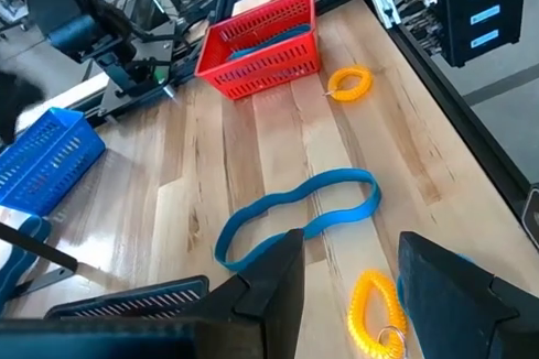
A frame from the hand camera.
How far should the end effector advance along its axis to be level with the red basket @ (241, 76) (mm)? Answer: I'd say 351 mm.
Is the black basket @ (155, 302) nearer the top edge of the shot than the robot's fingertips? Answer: No.
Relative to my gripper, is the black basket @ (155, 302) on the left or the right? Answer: The answer is left.
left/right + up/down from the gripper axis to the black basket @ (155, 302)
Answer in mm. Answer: You'd move 133 mm to the left and 116 mm down.
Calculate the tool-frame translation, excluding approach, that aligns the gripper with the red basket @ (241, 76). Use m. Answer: The sideways and vertical offset from the gripper's axis to the red basket @ (241, 76) is 0.10 m to the left and 0.04 m up.
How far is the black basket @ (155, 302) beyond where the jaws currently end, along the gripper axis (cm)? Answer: That'd be 13 cm.
